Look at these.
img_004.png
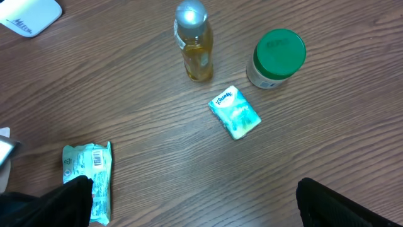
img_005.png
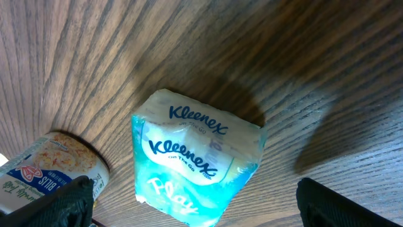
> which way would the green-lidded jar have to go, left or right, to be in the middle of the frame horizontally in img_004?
left
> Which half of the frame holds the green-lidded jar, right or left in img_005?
left
